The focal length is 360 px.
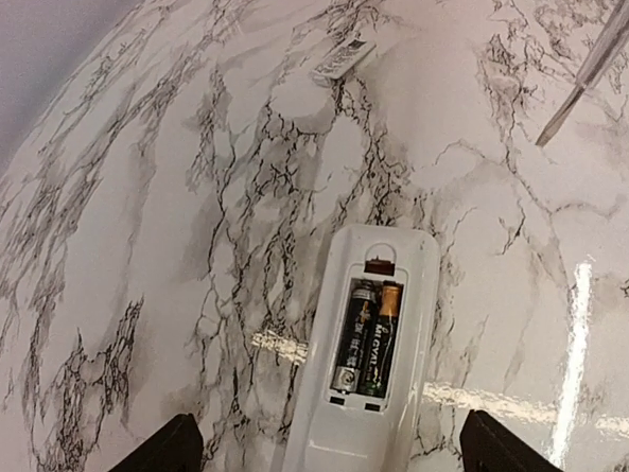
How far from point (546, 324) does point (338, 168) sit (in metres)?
0.133

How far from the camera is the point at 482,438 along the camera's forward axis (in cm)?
7.5

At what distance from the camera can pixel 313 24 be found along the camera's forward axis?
26.9 cm

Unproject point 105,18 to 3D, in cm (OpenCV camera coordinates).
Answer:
(-32.3, -33.6, 41.9)

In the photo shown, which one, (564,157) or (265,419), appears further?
(564,157)

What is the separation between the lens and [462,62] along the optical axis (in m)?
0.213

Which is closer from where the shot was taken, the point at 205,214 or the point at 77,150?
the point at 205,214

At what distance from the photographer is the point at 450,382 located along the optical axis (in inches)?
5.31

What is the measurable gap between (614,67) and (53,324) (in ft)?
1.487

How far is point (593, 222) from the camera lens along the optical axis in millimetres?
146

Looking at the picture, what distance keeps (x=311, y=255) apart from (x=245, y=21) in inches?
10.10

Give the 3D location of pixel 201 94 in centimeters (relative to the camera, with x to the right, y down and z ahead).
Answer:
(-8.9, -11.1, 25.8)

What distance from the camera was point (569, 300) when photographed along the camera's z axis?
13.5 cm

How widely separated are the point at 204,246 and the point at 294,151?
76 mm

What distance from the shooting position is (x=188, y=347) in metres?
0.170

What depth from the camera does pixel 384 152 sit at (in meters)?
0.193

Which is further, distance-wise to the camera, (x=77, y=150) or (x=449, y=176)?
(x=77, y=150)

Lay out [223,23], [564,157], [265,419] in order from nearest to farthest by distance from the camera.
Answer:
[265,419]
[564,157]
[223,23]

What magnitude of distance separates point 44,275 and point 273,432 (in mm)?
214

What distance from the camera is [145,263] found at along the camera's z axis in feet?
0.653

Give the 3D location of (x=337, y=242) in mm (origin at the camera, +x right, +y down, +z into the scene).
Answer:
(10, 3, 158)

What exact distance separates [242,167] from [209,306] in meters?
0.086

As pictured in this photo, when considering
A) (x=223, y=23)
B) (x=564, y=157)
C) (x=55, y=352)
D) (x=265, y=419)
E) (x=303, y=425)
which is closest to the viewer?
(x=303, y=425)
